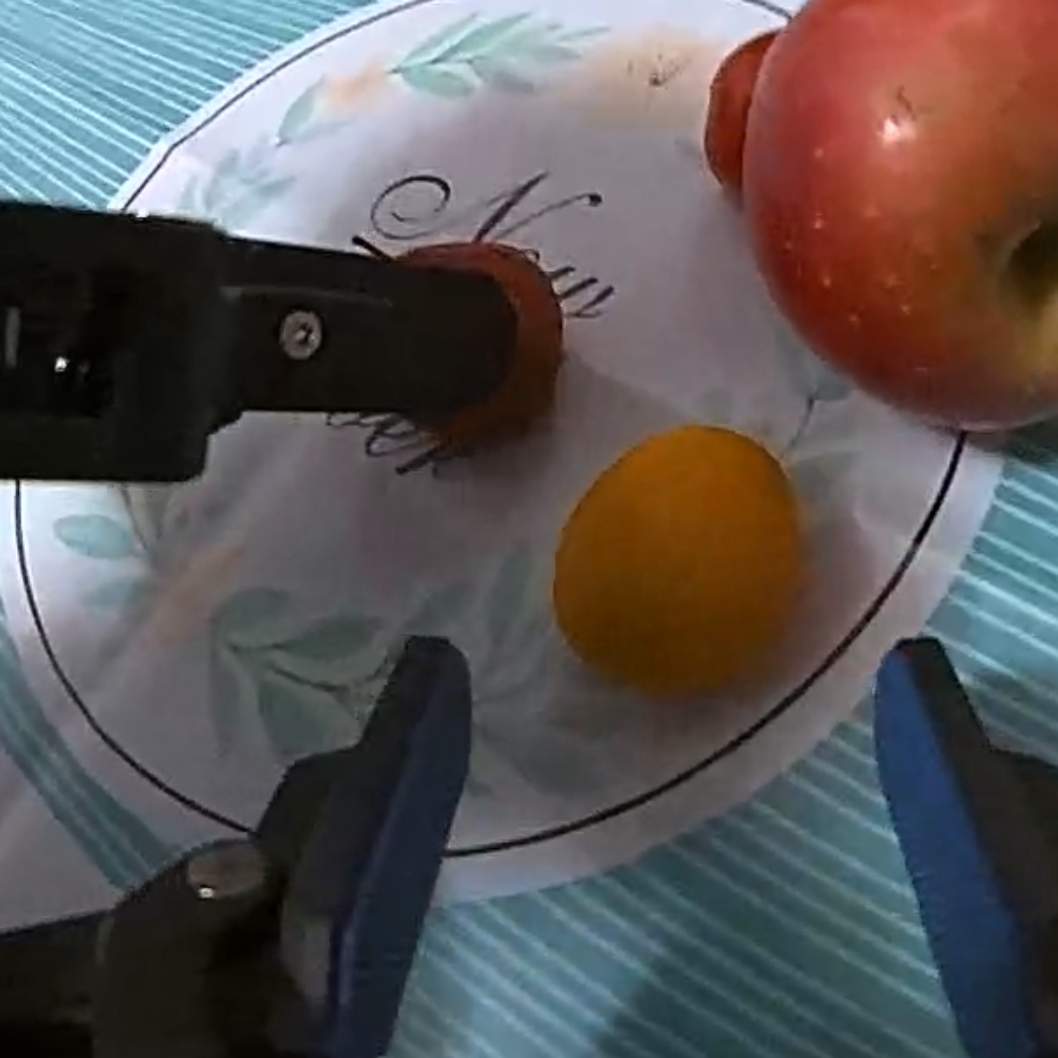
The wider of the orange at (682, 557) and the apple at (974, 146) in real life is the apple.
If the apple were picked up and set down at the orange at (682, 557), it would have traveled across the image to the left.
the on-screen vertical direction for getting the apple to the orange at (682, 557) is down
